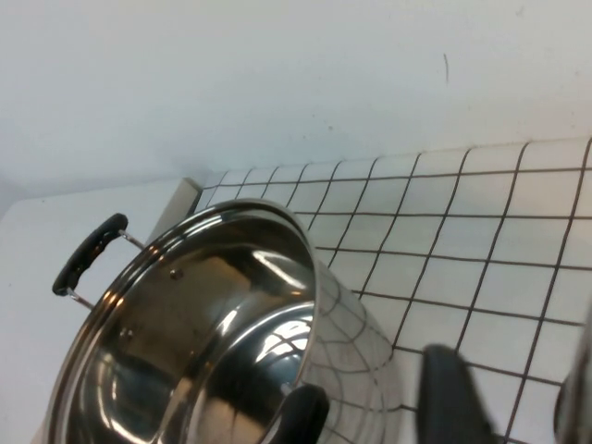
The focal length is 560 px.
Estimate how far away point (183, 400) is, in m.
0.476
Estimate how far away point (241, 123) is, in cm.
60.8
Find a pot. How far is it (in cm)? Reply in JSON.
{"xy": [227, 338], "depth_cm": 49.7}
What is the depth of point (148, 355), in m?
0.471
